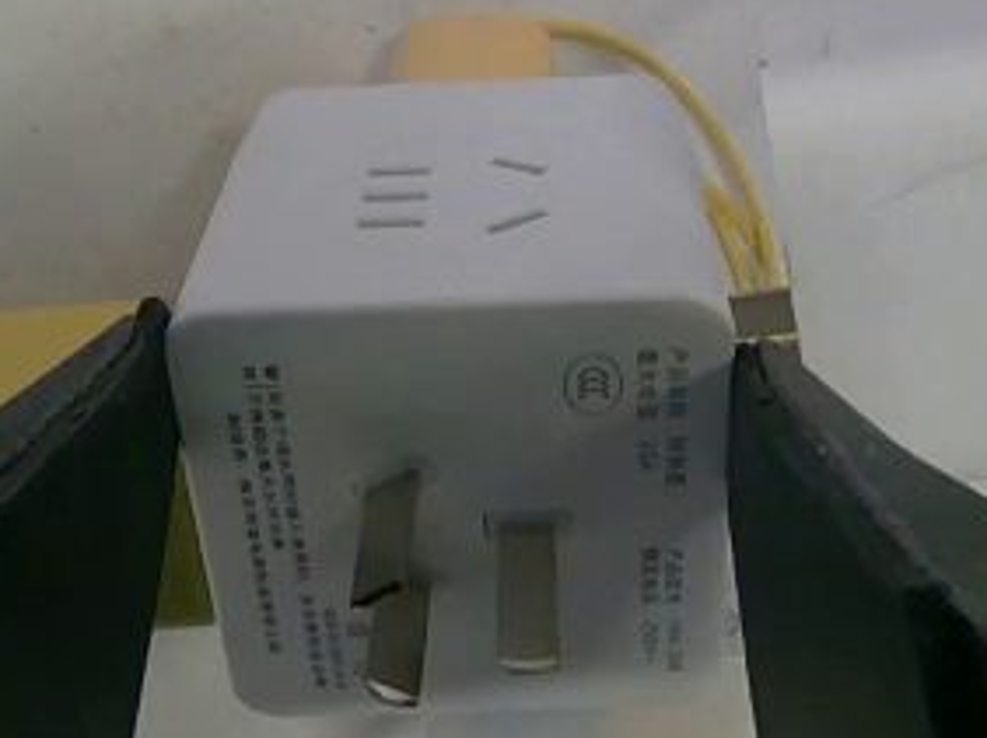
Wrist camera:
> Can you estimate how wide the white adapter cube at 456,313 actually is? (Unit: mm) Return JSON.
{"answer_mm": 55}
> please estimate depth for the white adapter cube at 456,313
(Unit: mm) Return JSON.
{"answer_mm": 133}
